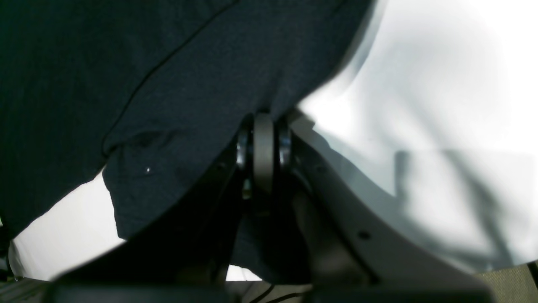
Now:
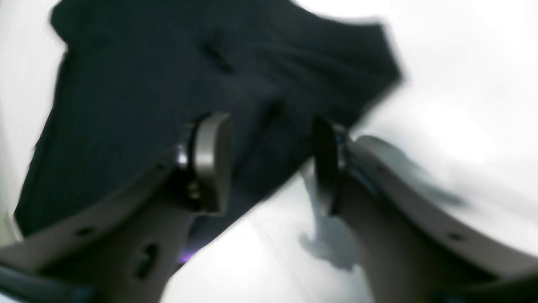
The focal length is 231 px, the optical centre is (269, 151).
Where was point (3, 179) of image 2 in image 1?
out of view
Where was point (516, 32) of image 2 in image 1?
out of view
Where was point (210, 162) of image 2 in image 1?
moved
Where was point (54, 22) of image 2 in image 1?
out of view
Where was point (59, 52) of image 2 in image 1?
out of view
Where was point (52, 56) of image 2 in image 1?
out of view
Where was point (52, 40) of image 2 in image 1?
out of view
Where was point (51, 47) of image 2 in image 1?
out of view
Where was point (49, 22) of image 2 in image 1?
out of view
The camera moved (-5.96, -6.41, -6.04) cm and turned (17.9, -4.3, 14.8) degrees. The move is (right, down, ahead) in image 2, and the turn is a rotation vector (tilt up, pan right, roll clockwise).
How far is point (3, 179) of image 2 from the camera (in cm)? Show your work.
Match in image 1: out of view, so can't triangulate
Estimated depth: about 50.7 cm
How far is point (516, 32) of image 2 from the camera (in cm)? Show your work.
Match in image 1: out of view, so can't triangulate
Estimated depth: about 12.7 cm
